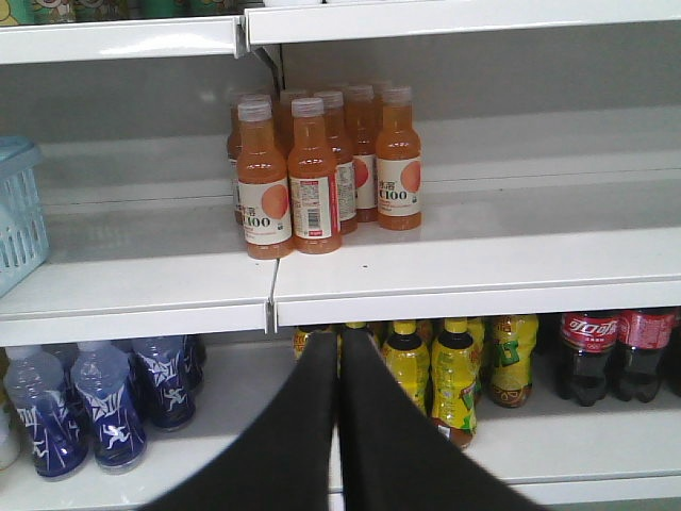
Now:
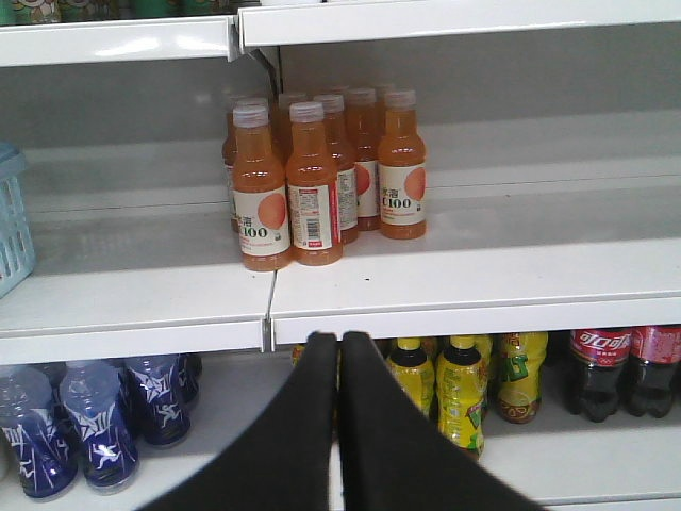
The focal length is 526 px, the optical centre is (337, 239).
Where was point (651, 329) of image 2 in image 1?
[637, 316]
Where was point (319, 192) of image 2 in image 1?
[320, 183]
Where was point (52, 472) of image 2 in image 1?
[64, 452]
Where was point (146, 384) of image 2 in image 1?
[153, 369]
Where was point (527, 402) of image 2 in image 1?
[519, 387]
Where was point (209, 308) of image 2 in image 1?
[215, 292]
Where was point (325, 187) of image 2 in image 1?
[325, 179]
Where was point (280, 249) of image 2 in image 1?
[282, 238]
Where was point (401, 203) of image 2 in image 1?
[398, 195]
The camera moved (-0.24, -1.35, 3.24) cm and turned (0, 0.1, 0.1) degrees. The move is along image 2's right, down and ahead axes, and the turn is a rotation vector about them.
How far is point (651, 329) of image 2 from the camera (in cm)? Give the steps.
Match in image 1: (637, 316)
Lens distortion: small
Without the rotation = (637, 316) rotated by (0, -0.1, -0.1) degrees = (636, 315)
Parallax in x = 636 − 651 = -15 px
Pixels from centre = 636 − 337 = 299 px
Depth = (focal length × move right − pixels from centre × move ahead) / parallax = (526 × (-0.24) − 299 × 3.24) / (-15) = (-126.24 − 968.76) / (-15) = -1095 / (-15) = 73.0 cm
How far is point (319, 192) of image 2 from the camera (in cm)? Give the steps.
Match in image 1: (320, 183)
Lens distortion: small
Without the rotation = (320, 183) rotated by (0, -0.1, -0.1) degrees = (319, 183)
Parallax in y = 183 − 192 = -9 px, too small to triangulate
Depth ≈ 62.8 cm
